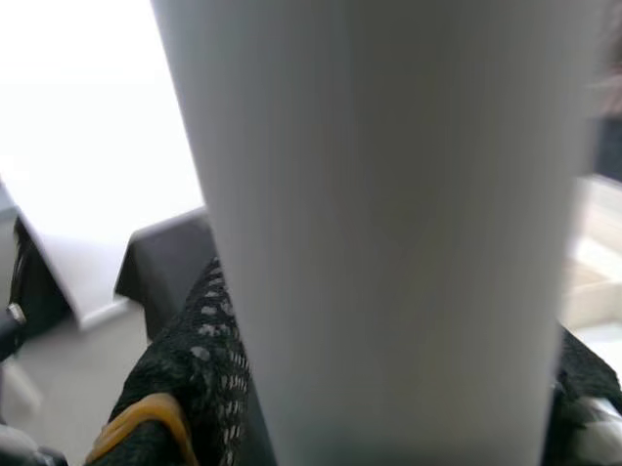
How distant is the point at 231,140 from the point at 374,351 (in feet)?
0.111

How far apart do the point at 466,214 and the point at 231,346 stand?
0.043 m

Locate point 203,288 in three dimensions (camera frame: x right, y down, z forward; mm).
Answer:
(-21, 11, 77)

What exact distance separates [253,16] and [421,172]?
2.4cm

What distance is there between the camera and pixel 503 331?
5.5cm

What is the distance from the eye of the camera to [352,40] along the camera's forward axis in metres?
0.040

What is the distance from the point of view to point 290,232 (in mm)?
50

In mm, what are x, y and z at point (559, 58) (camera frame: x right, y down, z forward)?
(27, -19, 42)

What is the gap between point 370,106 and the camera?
42 millimetres

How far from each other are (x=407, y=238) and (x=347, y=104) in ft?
0.057

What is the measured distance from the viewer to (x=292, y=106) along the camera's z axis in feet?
0.141

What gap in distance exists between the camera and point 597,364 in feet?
0.210

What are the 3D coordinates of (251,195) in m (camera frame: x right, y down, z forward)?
(-0.007, -0.005, 0.050)

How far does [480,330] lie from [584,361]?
0.082 feet

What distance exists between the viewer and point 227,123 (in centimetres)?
4.8

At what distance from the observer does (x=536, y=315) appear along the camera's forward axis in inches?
2.23

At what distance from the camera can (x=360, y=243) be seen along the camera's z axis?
0.158 feet
